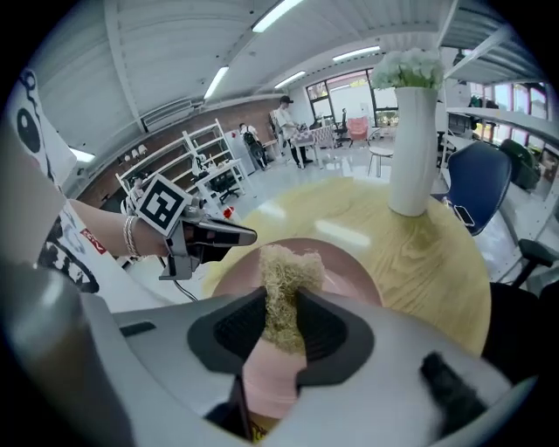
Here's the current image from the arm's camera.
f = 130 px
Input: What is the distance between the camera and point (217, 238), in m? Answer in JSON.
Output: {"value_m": 0.19}
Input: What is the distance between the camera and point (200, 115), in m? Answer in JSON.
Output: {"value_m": 3.00}
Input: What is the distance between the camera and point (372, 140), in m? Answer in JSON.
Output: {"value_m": 3.55}
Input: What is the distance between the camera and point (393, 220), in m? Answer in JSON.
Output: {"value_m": 0.22}
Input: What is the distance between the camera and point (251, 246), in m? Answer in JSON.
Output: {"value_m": 0.31}
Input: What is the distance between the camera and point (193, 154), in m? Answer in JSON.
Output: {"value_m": 2.87}
